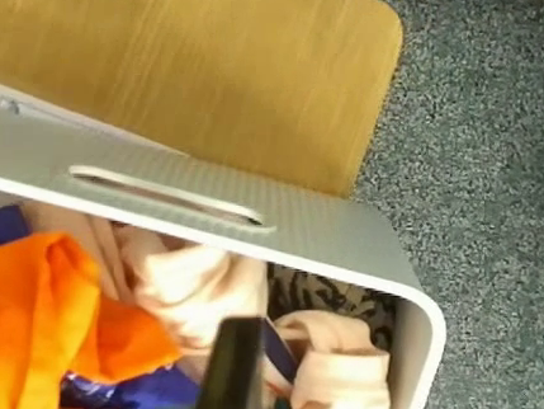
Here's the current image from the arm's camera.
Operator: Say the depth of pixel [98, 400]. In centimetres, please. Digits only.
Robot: 49
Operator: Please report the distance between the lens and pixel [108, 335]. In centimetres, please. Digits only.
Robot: 46
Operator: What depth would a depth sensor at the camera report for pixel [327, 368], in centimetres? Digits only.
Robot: 45
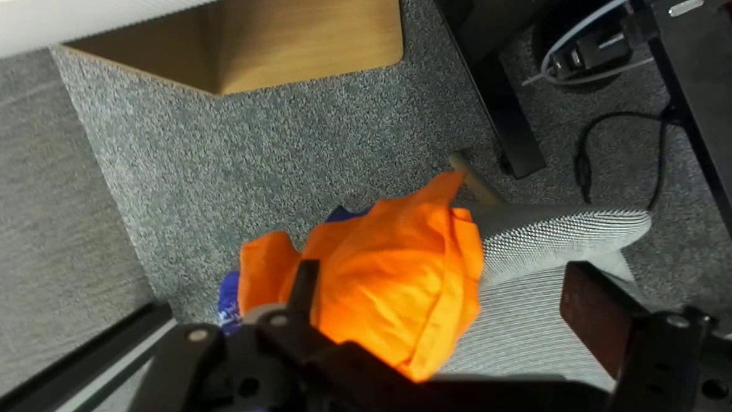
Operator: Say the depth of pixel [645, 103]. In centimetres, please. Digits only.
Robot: 105
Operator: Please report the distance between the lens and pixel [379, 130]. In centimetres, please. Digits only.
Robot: 109
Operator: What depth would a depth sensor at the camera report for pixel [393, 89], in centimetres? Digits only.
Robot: 108
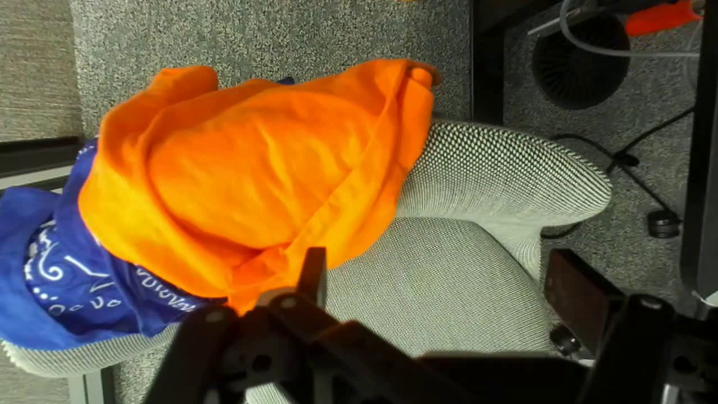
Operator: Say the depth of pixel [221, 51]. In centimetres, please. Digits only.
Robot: 97
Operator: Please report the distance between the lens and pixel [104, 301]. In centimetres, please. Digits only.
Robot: 24
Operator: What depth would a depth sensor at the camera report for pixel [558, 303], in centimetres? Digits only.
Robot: 15
